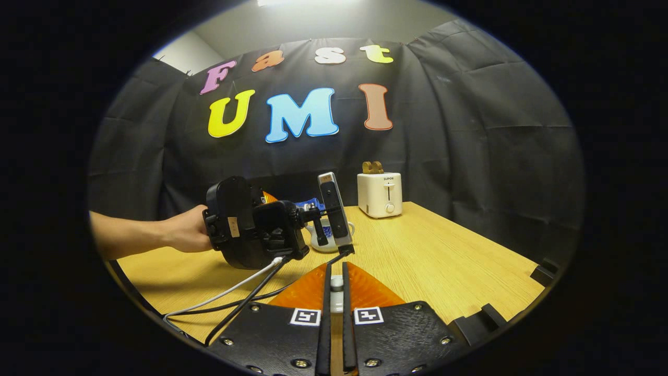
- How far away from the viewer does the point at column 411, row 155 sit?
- Close to 78 cm.
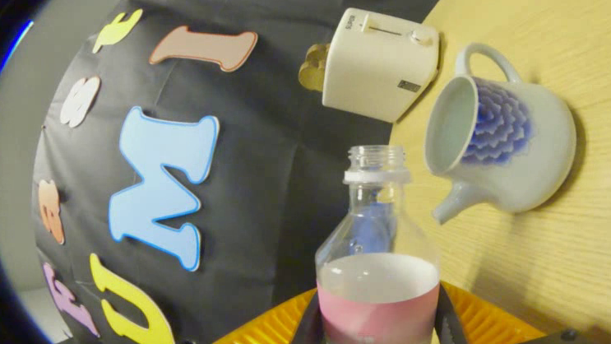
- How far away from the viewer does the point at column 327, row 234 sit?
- Close to 54 cm.
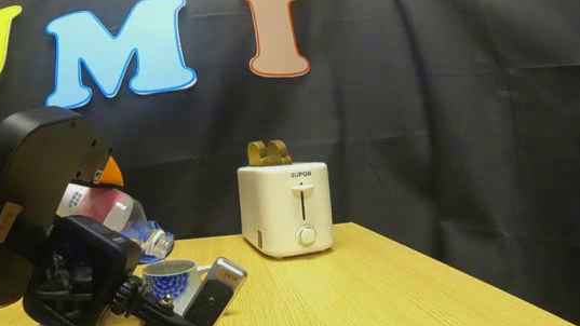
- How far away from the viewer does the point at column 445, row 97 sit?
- Close to 76 cm.
